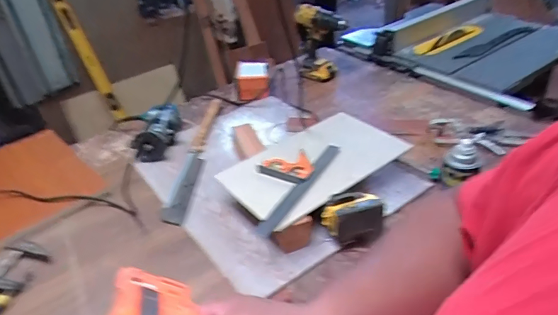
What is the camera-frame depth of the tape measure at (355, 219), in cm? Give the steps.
Edge pixels: (320, 218), (383, 218)
True span across the line of sight ≈ 12.0 cm
Apparent span = 383 − 320 = 63 px
Focal length ≈ 430 px
Depth = focal length × true span ÷ apparent span = 430 × 12.0 ÷ 63 = 81.9 cm
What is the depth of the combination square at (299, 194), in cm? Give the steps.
Edge pixels: (338, 146), (260, 235)
True span across the line of sight ≈ 23.9 cm
Apparent span = √((338 − 260)² + (235 − 146)²) = 118 px
Depth = focal length × true span ÷ apparent span = 430 × 23.9 ÷ 118 = 87.1 cm
